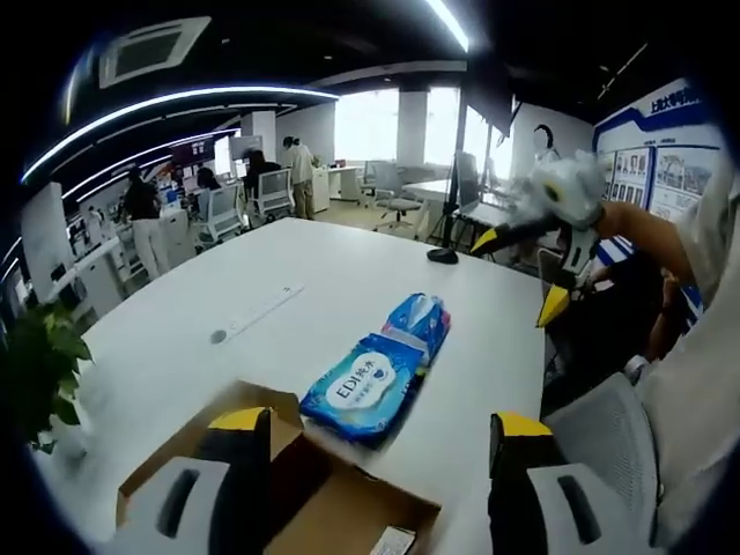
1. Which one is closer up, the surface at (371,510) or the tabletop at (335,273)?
The surface at (371,510)
